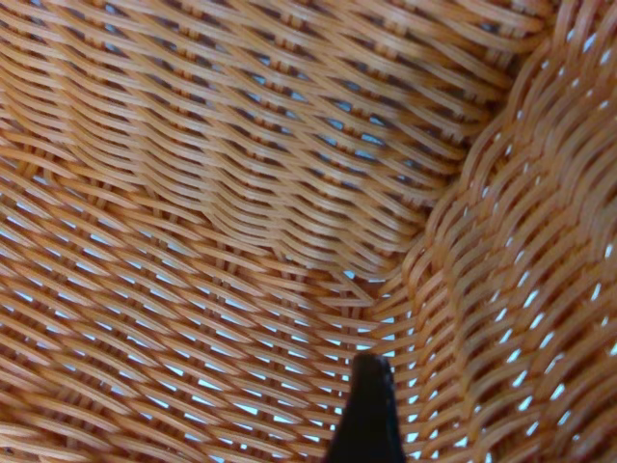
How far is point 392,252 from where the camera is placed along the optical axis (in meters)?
0.198

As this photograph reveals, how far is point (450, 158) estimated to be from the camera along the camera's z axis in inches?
6.67

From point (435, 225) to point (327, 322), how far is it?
0.058 metres

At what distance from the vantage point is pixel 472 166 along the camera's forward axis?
16.5 centimetres

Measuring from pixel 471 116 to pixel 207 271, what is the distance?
110 millimetres

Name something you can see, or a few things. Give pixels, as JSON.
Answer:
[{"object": "brown basket", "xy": [242, 192]}]

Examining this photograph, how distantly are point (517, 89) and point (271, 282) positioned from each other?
4.31 inches

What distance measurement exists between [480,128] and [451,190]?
2.1 cm

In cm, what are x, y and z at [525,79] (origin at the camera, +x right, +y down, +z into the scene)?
(5.6, -3.9, 14.8)

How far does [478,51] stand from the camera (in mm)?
148

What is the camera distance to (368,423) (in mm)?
96

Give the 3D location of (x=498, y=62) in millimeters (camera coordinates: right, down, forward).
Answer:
(49, -44, 149)

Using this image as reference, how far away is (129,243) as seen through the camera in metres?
0.217

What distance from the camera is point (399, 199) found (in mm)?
183

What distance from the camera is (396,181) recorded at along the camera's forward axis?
0.179 m
